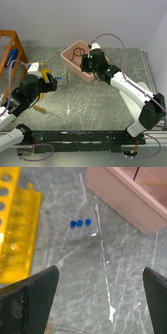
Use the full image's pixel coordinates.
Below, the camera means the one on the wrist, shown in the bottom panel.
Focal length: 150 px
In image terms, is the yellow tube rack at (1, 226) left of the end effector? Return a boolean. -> True
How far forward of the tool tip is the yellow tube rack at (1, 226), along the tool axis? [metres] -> 0.118 m.
